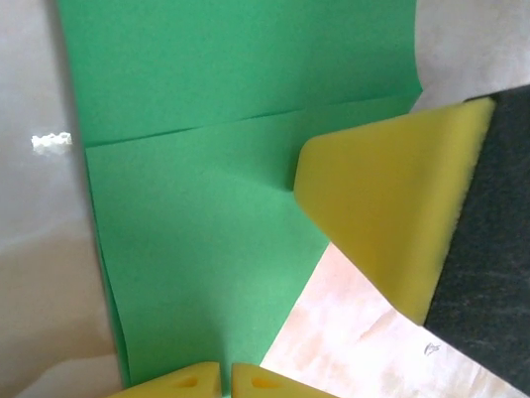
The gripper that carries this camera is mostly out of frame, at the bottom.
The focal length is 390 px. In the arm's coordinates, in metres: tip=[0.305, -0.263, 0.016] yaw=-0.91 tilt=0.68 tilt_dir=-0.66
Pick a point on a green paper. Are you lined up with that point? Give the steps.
Green paper: at (161, 65)
Going straight down, the gripper lands at: (221, 376)
Gap right in the picture ≈ -0.012 m
Gap up in the picture ≈ 0.069 m
Picture right, in the arm's axes = (cos(yaw), sin(yaw)) = (cos(-0.91), sin(-0.91)) = (0.614, -0.790)
Picture up, in the arm's axes = (-sin(yaw), cos(yaw)) = (0.790, 0.614)
Move = gap right × picture right + gap up × picture up = -0.012 × (0.614, -0.790) + 0.069 × (0.790, 0.614) = (0.047, 0.052) m
Target = tip + move = (0.305, -0.263) + (0.047, 0.052) = (0.352, -0.211) m
Length of the move = √(0.047² + 0.052²) = 0.070 m
Lined up (within 0.02 m)? 0.070 ≥ 0.02, so no
